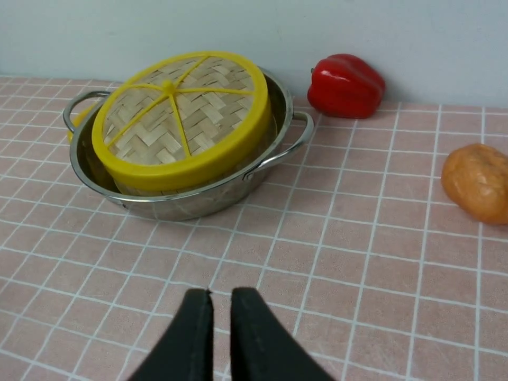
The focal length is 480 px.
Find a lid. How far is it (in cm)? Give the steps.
Location: (180, 125)
Endpoints: (99, 158), (266, 85)
Span in the image = sqrt((266 - 99)**2 + (158 - 85)**2) = 182 px
Actual span ~ 21.1 cm
Depth = focal length * actual span / span in the image = 480 * 21.1 / 182 = 55.6 cm
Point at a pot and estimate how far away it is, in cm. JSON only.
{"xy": [187, 205], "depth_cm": 51.8}
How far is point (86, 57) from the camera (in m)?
0.847
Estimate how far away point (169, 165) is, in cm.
51.1
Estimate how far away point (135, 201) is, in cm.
50.6
